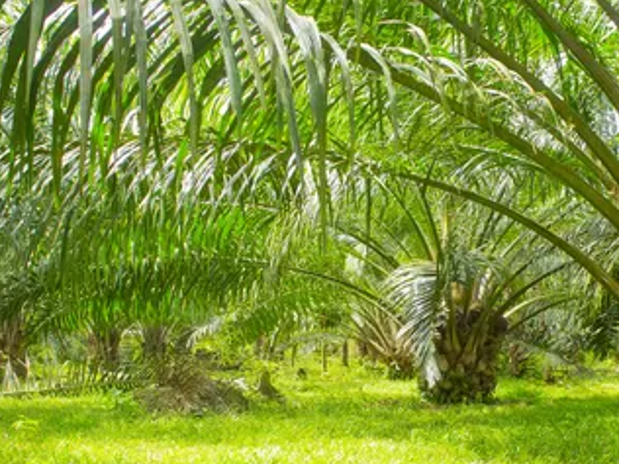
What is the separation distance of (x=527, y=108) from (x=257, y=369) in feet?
36.4

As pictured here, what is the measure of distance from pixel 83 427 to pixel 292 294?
7.77ft

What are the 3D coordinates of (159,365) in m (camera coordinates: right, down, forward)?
(-1.44, 1.30, 9.00)

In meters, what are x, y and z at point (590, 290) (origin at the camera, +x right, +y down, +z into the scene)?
(2.18, 0.45, 6.85)

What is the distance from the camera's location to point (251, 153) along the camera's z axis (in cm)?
367

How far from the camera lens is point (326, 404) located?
888cm

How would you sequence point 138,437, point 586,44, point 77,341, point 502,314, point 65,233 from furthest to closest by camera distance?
point 77,341, point 502,314, point 138,437, point 586,44, point 65,233

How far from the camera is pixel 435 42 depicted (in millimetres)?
3866

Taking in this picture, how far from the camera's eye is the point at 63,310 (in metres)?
7.18

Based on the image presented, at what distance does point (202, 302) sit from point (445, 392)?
3105 mm

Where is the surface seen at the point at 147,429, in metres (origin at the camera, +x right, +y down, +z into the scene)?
(-1.18, 1.46, 6.82)

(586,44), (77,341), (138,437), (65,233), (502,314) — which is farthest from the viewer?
(77,341)

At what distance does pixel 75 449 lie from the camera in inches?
223

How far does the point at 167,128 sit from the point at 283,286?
4231 mm

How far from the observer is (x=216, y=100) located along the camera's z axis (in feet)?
10.4

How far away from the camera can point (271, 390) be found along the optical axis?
9.48 metres

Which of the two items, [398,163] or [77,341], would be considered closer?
[398,163]

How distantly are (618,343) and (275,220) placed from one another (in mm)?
5591

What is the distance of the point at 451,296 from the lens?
878cm

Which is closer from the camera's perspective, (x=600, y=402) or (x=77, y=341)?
(x=600, y=402)

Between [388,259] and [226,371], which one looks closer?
[388,259]

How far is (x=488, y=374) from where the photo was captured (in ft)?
29.5

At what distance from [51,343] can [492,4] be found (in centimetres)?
908
